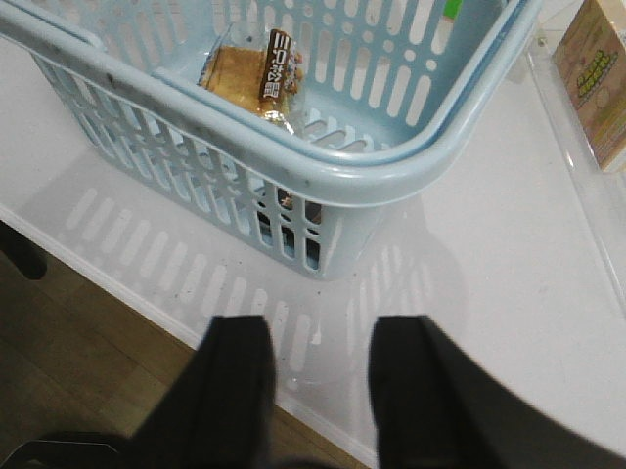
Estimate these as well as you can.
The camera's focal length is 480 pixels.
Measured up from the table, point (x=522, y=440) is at two hundred seventy-seven millimetres.
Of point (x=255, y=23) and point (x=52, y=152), point (x=255, y=23) is higher.
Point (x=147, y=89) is one hundred eighty-seven millimetres above the table.
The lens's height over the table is three hundred fifty millimetres.
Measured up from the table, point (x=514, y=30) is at one hundred eighty-five millimetres.
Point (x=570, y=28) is forty-six millimetres above the table.
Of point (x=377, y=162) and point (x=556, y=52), point (x=377, y=162) is higher.
